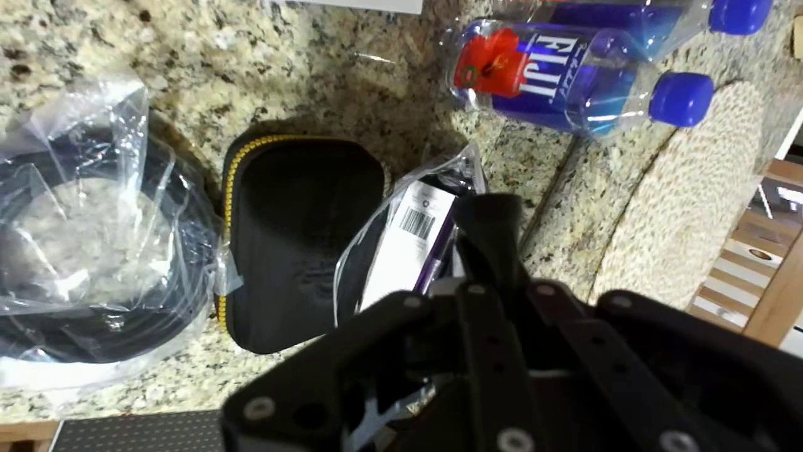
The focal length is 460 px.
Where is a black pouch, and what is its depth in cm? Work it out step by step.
Pixel: (302, 181)
Edges: (291, 345), (307, 136)
Size in the image = sqrt((307 - 291)**2 + (345 - 136)**2) = 210 px
True size ~ 13.3 cm
Distance = focal length * true size / size in the image = 460 * 13.3 / 210 = 29.1 cm
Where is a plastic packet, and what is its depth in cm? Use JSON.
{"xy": [113, 258], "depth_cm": 25.9}
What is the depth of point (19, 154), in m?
0.194
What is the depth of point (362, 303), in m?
0.338
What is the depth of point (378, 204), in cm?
30.3
